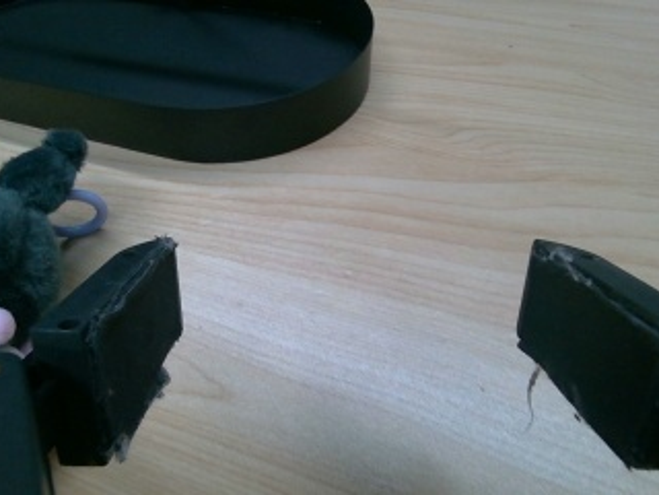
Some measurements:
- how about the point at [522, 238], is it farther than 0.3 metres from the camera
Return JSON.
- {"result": false}
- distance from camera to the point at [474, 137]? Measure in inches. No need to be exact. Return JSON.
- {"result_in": 9}
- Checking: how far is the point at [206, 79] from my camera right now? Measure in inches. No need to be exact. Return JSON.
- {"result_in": 10}
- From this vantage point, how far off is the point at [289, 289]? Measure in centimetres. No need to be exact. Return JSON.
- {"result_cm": 16}
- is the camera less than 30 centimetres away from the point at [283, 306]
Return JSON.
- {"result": true}
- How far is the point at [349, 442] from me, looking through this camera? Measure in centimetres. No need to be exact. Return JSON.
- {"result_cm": 13}
